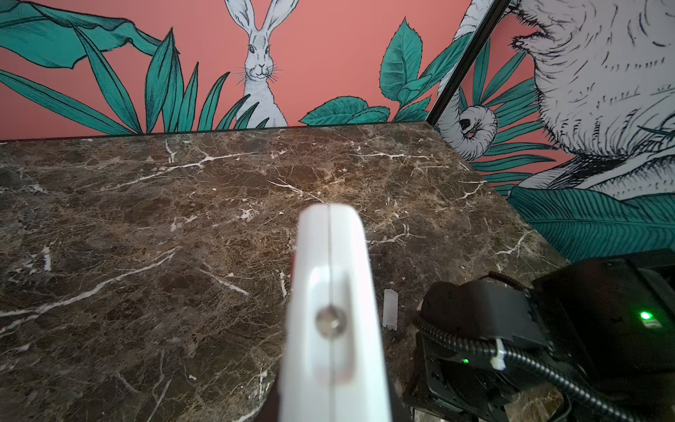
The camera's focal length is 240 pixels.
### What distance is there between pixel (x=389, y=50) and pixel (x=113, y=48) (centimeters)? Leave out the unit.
61.8

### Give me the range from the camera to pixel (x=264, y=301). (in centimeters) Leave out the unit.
36.0

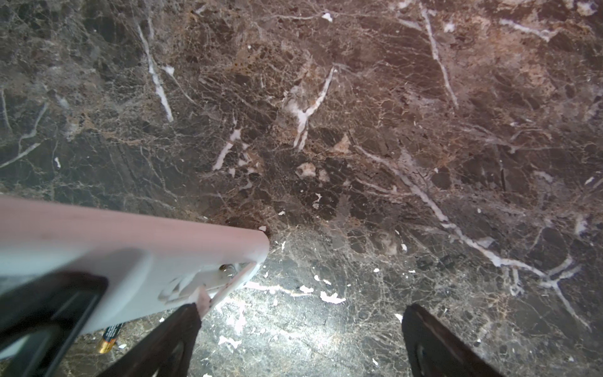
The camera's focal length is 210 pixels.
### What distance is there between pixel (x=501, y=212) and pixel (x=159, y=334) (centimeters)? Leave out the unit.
23.8

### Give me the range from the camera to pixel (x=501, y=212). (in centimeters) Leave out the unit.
17.2

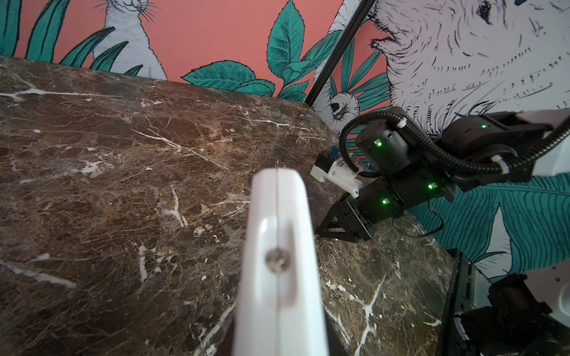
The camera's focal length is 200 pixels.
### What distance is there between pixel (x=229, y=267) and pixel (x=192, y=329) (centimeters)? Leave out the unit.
21.5

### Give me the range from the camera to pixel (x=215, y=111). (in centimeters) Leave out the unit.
49.0

